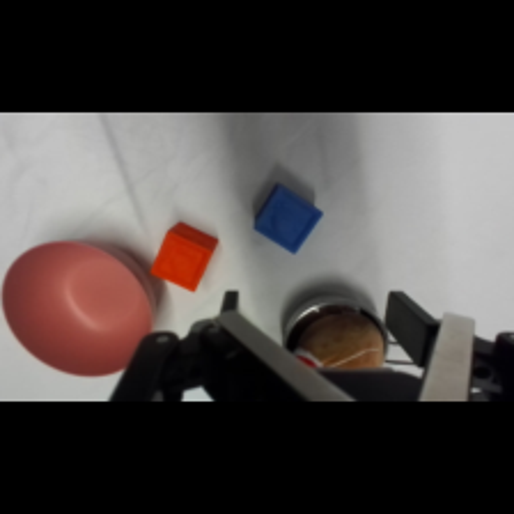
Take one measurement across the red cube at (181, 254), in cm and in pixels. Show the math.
Actual span ~ 5.5 cm
Endpoints: (160, 244), (205, 266)
Apparent span = sqrt((205 - 160)**2 + (266 - 244)**2) = 50 px
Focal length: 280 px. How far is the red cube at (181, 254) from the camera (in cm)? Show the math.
Distance = focal length * actual span / apparent span = 280 * 5.5 / 50 = 30.8 cm
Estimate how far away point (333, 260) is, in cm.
36.2
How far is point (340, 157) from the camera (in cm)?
32.7
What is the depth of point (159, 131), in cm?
32.0
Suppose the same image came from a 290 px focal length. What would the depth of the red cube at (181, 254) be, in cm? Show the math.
Distance = focal length * actual span / apparent span = 290 * 5.5 / 50 = 31.9 cm
